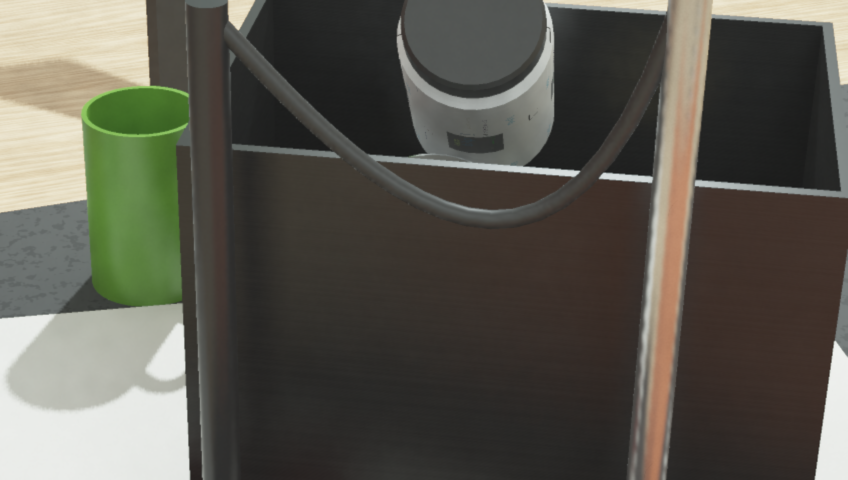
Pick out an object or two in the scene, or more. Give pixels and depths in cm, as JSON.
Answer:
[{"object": "jar", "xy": [479, 77], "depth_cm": 93.1}]

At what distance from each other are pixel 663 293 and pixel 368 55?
29.8 centimetres

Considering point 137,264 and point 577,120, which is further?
point 137,264

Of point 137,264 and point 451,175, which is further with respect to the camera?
point 137,264

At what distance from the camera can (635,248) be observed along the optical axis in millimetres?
895

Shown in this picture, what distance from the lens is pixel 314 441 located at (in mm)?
968

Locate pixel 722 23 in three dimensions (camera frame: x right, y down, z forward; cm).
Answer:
(15.5, -11.3, 104.6)

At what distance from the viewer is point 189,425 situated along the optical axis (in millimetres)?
973

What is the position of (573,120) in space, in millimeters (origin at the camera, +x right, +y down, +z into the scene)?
(81, -64, 1083)

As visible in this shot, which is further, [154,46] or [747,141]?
[154,46]

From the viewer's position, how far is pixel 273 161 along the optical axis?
35.34 inches

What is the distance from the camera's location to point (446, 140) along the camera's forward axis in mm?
1002

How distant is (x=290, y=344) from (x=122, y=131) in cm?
32.3

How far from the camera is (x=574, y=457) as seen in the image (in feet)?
3.12

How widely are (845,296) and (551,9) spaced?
307 millimetres

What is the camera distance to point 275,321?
0.94 metres

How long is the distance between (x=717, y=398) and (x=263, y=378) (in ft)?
0.70

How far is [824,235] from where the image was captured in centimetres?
88.0
